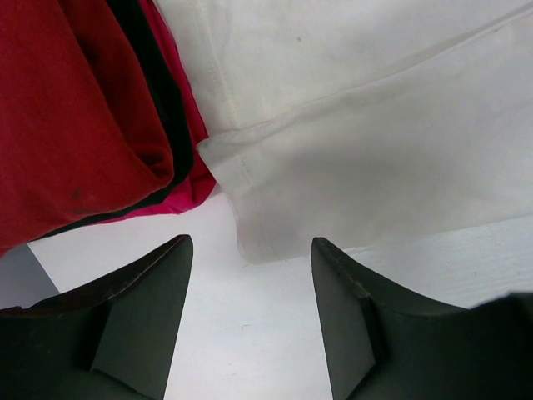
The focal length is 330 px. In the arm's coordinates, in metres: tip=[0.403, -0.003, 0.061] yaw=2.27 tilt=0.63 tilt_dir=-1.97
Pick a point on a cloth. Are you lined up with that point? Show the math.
Cloth: at (86, 150)
Spot straight below the gripper: (277, 212)
Gap right in the image ~ -0.049 m
Gap up in the image ~ 0.045 m
Image right, in the arm's axes = (cos(yaw), sin(yaw)) = (cos(2.27), sin(2.27)) = (-0.644, 0.765)
Image up, in the arm's axes = (-sin(yaw), cos(yaw)) = (-0.765, -0.644)
Move = gap right * image right + gap up * image up = -0.049 * (-0.644, 0.765) + 0.045 * (-0.765, -0.644) = (-0.003, -0.066) m
Goal = tip + move = (0.403, -0.003) + (-0.003, -0.066) = (0.400, -0.069) m
Length of the move = sqrt((-0.003)**2 + (-0.066)**2) = 0.066 m
Lined up (within 0.02 m)? 0.066 >= 0.02, so no
